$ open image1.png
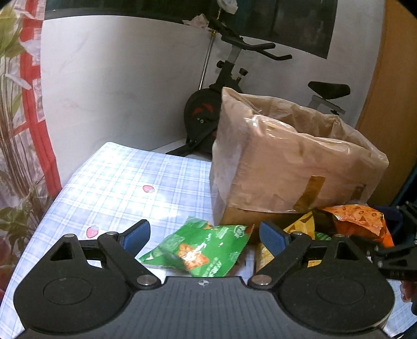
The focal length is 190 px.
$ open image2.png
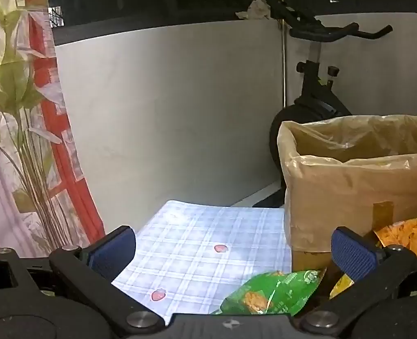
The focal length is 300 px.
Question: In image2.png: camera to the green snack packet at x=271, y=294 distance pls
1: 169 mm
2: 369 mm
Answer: 2

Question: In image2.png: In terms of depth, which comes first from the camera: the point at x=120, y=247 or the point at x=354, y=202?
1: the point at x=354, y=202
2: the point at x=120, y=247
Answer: 2

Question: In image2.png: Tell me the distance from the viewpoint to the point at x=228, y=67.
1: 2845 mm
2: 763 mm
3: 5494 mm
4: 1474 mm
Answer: 4

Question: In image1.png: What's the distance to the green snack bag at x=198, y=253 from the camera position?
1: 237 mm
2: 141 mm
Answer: 1

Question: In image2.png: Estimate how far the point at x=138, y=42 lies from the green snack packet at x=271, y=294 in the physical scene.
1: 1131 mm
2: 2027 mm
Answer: 1

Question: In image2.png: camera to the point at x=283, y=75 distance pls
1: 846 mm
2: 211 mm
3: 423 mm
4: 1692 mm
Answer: 4

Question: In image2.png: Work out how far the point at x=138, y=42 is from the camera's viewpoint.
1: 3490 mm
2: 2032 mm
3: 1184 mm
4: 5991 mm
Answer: 3

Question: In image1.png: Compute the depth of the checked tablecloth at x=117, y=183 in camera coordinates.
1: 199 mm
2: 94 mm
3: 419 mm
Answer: 3

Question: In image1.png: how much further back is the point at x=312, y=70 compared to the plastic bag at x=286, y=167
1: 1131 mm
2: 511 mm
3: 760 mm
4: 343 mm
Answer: 3

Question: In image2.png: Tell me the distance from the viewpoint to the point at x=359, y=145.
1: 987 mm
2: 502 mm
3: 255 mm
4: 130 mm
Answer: 2

